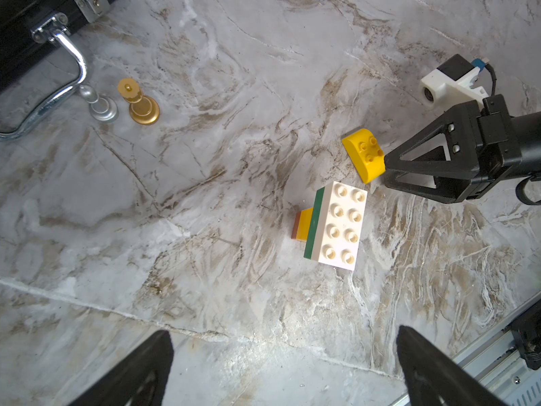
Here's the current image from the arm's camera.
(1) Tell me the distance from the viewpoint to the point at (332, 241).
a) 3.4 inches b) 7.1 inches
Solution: b
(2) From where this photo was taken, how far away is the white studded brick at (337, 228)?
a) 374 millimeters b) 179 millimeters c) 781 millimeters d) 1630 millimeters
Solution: b
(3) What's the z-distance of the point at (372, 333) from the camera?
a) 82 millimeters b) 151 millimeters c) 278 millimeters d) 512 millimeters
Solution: c
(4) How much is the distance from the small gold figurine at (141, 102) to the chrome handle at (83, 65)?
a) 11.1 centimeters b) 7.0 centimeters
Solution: b
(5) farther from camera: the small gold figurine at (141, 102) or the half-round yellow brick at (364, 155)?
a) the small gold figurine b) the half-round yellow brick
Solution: b
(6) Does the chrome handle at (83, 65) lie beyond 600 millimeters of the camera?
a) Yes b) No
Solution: b
